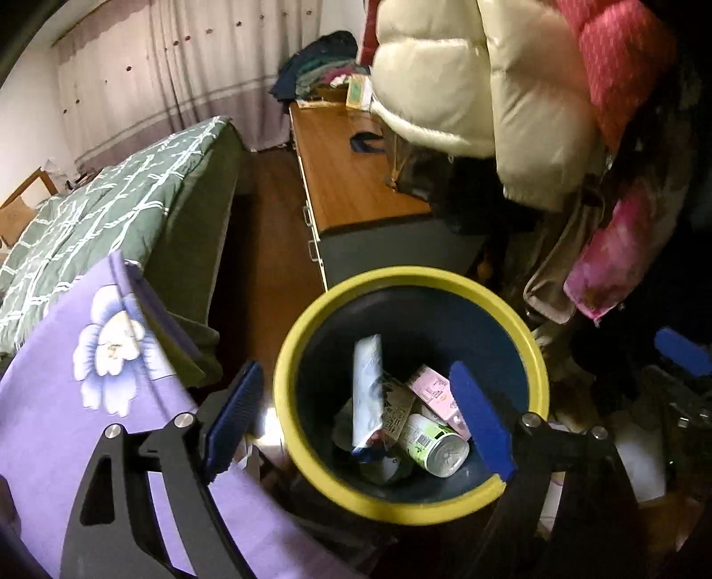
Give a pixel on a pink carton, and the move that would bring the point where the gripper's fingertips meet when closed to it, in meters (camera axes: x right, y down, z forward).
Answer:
(438,392), offset (0.098, 0.077, 0.155)

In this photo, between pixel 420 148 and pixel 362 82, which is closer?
pixel 420 148

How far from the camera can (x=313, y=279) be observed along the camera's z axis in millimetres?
1248

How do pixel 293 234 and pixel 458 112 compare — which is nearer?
pixel 458 112

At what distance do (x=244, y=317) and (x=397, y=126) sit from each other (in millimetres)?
1014

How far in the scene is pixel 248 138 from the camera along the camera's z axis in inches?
86.20

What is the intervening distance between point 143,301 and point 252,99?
250.6 cm

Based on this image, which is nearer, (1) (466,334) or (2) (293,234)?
(1) (466,334)

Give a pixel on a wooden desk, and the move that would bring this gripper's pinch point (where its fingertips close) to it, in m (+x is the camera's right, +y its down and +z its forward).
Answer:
[346, 178], offset (-0.016, -0.334, 0.539)

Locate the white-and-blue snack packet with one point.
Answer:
[366,392]

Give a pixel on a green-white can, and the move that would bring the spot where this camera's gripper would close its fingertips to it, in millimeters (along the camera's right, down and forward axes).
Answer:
(429, 445), offset (77, 117, 106)

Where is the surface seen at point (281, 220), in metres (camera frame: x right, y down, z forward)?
(-0.428, -0.438, 1.569)

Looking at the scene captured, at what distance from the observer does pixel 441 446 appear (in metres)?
0.233

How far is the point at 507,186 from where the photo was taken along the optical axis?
215 mm

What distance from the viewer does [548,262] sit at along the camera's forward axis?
261 mm

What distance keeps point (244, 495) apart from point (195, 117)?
2.918m

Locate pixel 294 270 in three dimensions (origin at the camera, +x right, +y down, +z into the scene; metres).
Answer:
(-0.279, -0.112, 1.290)

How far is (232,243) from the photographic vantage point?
1448 mm

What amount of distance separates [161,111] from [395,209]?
2.775 meters

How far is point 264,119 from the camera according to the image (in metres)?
2.104

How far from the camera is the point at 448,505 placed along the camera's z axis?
0.134m

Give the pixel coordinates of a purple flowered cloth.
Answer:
(89, 401)

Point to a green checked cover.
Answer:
[89, 213]
